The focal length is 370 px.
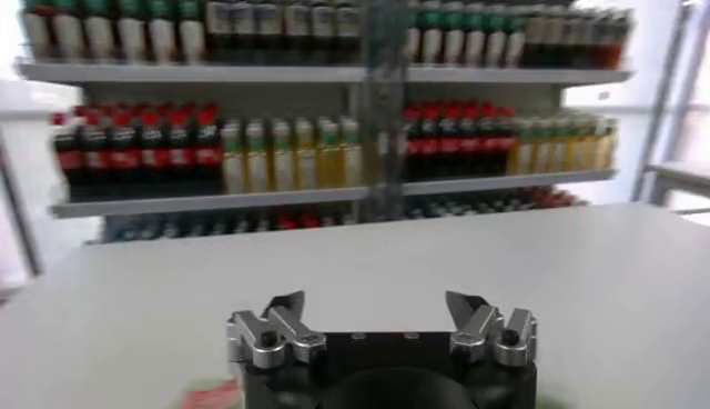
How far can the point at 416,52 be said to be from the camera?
1140 millimetres

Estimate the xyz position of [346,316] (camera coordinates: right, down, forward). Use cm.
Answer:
(-1.0, 12.6, 43.9)

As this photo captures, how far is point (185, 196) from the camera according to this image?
1.05 m

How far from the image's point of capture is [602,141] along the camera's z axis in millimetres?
1350

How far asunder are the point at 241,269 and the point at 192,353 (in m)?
0.17

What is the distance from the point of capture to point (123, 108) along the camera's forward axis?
1.13 m

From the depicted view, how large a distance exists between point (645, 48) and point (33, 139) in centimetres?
296.8

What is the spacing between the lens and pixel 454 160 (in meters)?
1.25

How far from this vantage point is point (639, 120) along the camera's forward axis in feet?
6.95

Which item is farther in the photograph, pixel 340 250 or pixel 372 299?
pixel 340 250

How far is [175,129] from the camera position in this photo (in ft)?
3.32

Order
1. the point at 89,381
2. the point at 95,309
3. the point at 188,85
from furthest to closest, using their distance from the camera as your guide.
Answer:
the point at 188,85
the point at 95,309
the point at 89,381

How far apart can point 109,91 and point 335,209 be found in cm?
85.8

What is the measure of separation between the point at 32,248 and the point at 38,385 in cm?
80.1

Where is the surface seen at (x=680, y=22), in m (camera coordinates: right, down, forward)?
(1.106, -0.636, 1.238)

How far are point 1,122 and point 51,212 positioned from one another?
0.70 m

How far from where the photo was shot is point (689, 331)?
0.42m

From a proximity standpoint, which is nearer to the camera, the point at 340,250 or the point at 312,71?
the point at 340,250

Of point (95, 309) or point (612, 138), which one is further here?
point (612, 138)

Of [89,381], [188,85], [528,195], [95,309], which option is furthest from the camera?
[528,195]

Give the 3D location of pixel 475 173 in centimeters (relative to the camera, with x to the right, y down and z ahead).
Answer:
(42.2, -12.8, 128.3)

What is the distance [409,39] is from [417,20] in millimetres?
81

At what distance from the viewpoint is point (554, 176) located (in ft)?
4.32
